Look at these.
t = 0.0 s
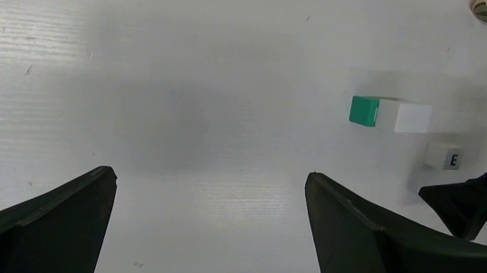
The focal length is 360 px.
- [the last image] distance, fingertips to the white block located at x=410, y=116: 29.0cm
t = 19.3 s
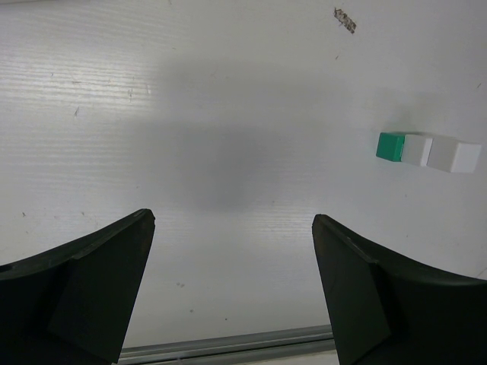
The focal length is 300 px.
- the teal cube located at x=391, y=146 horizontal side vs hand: right
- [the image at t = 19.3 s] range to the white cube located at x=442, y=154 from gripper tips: 25.3cm
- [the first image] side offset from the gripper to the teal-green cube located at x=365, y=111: 15.9cm right
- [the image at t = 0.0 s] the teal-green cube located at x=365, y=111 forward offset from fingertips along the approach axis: 18.6cm
